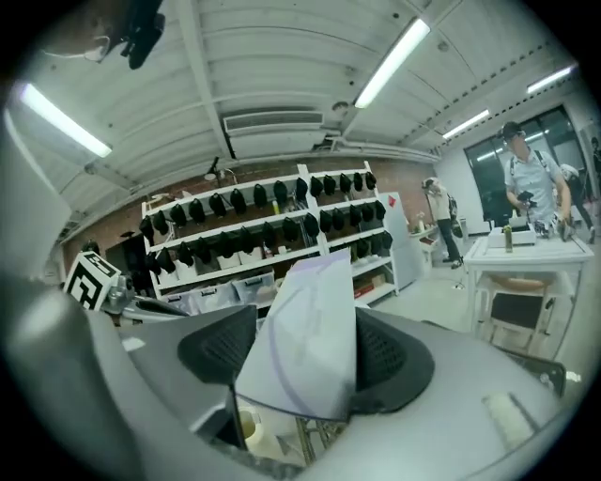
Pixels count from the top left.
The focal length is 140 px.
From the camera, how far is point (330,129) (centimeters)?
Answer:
About 209.2 centimeters.
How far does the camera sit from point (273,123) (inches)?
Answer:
I'd estimate 57.6 inches.
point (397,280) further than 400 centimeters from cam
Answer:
nope
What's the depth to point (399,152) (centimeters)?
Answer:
Looks like 256.4 centimeters.
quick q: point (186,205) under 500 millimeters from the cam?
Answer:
nope
